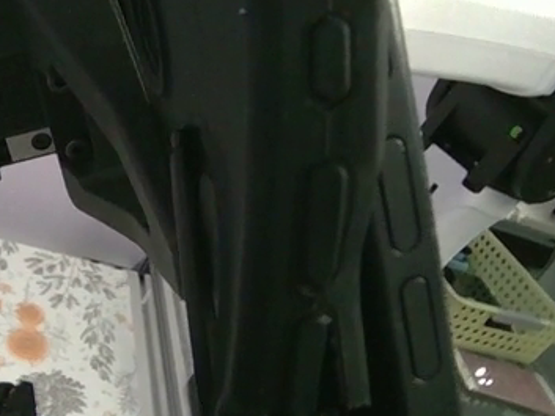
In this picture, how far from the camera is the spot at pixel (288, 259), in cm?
about 6.9cm
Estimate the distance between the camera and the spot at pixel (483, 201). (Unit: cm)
about 47.3cm
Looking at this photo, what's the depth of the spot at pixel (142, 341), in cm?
about 70.0cm
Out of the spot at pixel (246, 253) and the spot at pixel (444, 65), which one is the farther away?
the spot at pixel (444, 65)
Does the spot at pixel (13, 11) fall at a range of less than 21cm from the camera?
yes
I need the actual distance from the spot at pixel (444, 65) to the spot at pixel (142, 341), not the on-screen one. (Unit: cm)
about 44.5cm
